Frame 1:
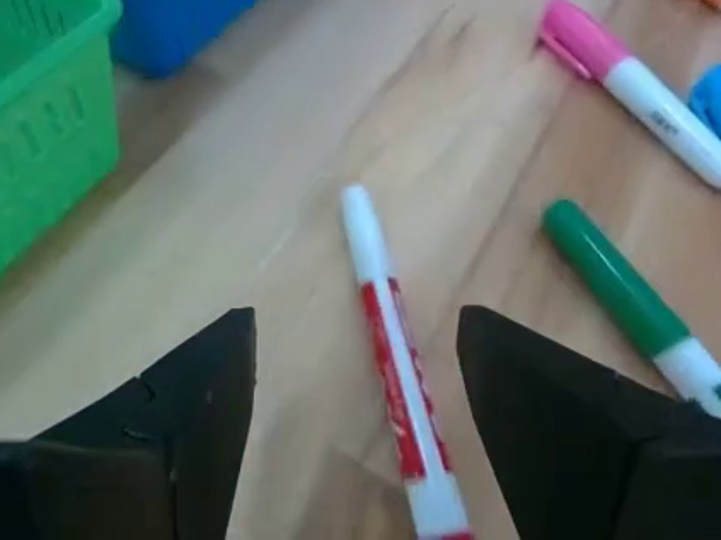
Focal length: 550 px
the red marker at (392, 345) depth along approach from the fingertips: 2cm
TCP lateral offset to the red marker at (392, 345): 1cm to the right
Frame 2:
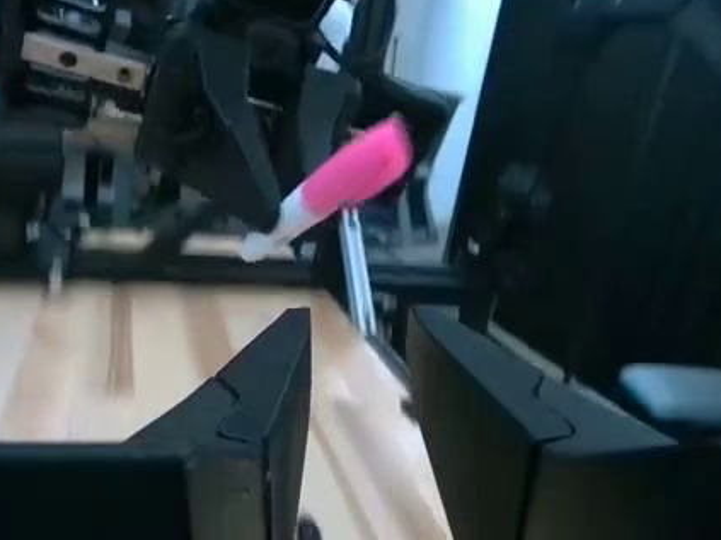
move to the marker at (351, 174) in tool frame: 0cm to the left, then 2cm up, then 5cm forward
